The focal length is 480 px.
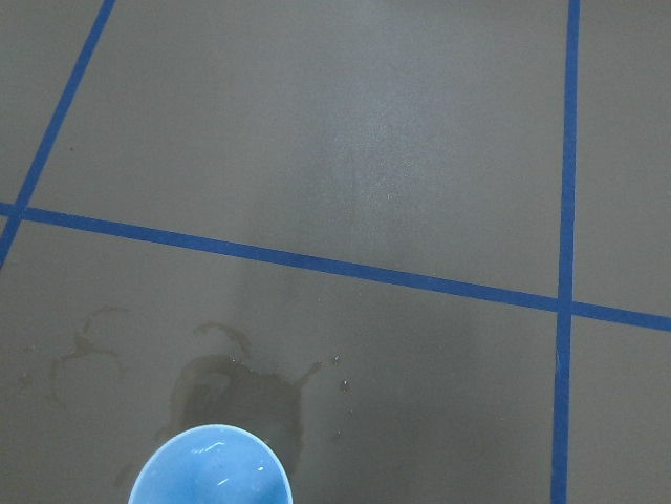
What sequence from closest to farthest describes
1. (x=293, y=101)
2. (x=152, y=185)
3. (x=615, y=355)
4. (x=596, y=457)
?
1. (x=596, y=457)
2. (x=615, y=355)
3. (x=152, y=185)
4. (x=293, y=101)

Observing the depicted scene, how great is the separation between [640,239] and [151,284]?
1.161ft

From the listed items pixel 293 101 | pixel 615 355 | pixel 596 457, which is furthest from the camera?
pixel 293 101

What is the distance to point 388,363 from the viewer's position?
324mm

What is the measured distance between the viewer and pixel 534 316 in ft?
1.101

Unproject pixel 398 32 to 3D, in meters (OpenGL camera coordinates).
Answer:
(0.053, 0.184, -0.408)

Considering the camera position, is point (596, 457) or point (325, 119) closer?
point (596, 457)

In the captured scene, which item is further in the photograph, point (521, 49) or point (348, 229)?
point (521, 49)

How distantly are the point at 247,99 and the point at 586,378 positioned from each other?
1.053 ft

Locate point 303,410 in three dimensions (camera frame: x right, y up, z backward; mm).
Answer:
(-21, -104, -314)

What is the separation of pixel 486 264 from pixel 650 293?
0.383 ft

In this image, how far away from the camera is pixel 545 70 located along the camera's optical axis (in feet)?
1.307

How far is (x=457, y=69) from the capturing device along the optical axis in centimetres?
39.7

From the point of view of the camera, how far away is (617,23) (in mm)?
415

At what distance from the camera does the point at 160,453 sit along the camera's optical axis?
9.17 inches

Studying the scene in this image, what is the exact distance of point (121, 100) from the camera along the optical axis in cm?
38.3

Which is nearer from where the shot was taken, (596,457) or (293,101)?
(596,457)

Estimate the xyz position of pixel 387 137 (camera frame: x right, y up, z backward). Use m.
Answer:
(0.040, 0.088, -0.377)

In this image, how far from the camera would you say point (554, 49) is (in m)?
0.405

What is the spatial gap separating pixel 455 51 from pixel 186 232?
0.863ft

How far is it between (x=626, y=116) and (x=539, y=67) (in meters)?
0.079

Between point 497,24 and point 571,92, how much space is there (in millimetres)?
86

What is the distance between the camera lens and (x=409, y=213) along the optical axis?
358mm
